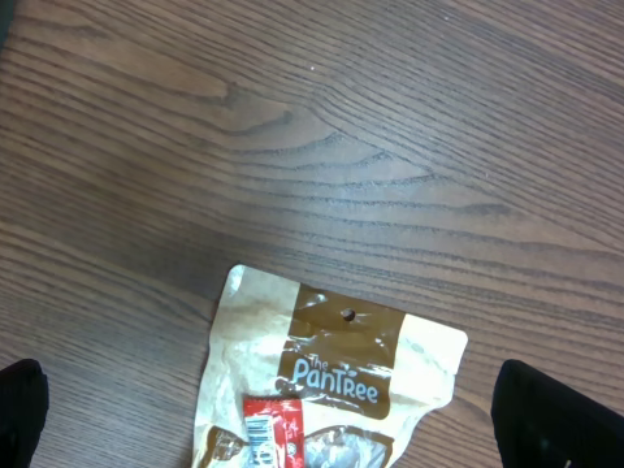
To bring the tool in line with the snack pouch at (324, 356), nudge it right.
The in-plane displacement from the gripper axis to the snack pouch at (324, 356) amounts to 0.04 metres to the right and 0.10 metres down.
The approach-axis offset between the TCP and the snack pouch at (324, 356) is 0.12 metres.
